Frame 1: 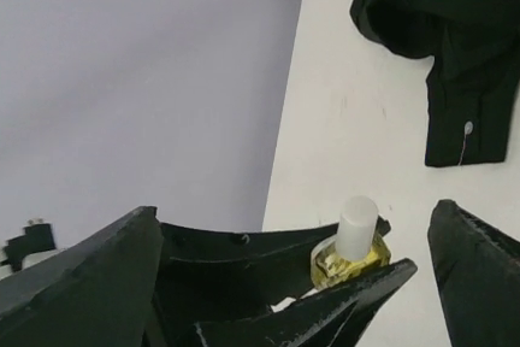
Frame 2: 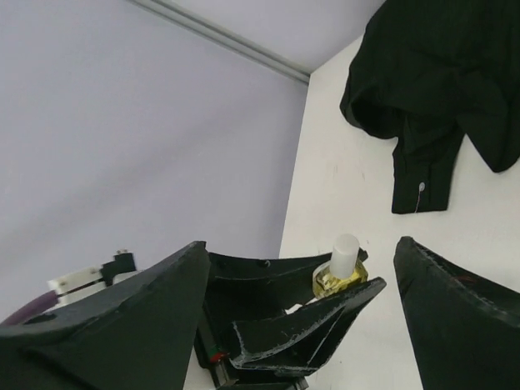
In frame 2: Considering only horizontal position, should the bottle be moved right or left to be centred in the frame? left
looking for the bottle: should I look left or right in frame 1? right
